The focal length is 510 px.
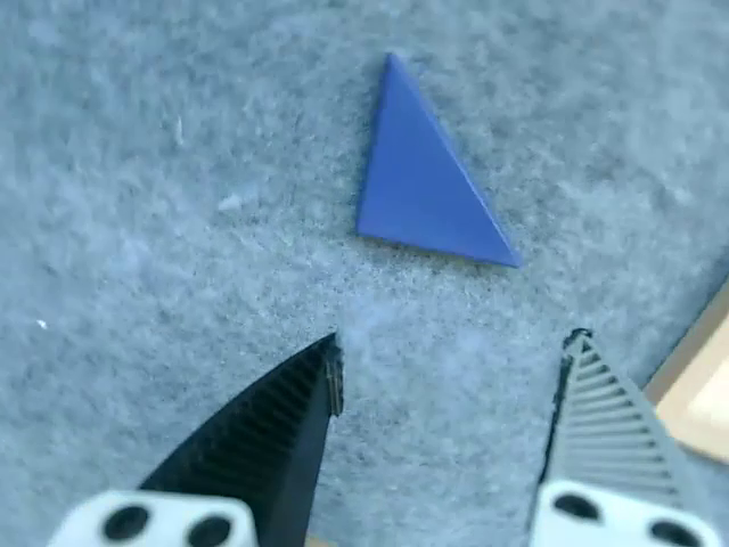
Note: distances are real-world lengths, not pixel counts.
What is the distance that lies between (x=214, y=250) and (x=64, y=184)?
44 mm

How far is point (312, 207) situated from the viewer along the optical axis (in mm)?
145

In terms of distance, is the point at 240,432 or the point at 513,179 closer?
the point at 240,432

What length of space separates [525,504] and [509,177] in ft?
0.392

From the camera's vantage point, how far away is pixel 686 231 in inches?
5.77

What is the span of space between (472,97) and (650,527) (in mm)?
103

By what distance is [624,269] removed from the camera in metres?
0.151

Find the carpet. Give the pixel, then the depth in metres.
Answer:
(171, 172), 0.141 metres

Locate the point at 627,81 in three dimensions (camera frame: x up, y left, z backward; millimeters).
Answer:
(49, -67, -132)

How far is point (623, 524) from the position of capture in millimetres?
71

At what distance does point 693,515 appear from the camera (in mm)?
71

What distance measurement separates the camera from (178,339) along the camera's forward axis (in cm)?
16.0

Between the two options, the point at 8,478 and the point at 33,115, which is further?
the point at 8,478

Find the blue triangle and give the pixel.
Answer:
[423, 189]

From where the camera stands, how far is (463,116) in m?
0.135

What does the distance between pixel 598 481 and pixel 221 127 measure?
0.117 m

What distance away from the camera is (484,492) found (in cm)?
18.4

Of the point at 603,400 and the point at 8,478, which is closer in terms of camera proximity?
the point at 603,400

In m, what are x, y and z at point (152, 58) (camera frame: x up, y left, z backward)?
(0.055, 0.054, -0.131)
